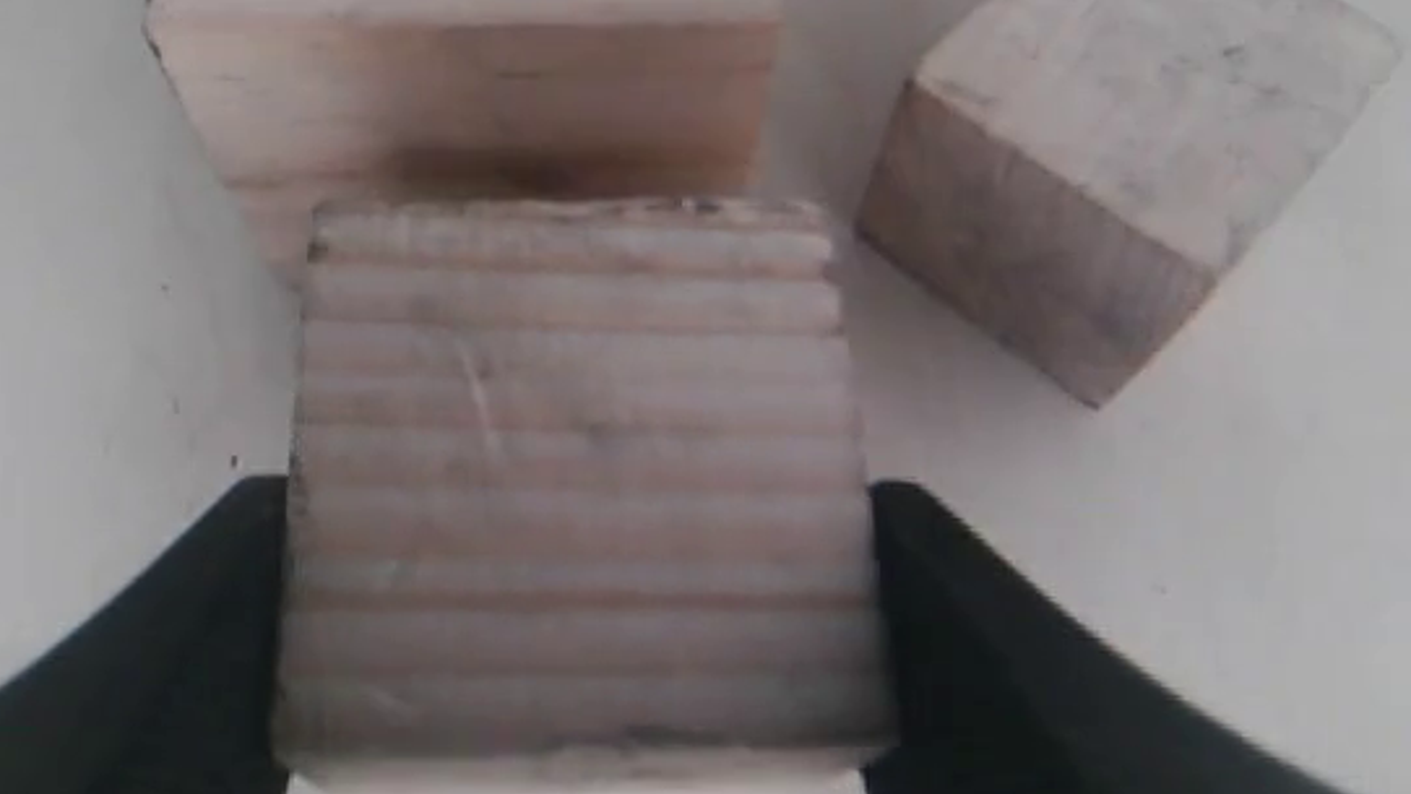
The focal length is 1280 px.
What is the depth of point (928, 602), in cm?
9.0
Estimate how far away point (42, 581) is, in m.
0.156
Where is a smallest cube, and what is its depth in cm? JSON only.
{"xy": [1123, 136], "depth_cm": 13.4}
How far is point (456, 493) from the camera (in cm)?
9.6
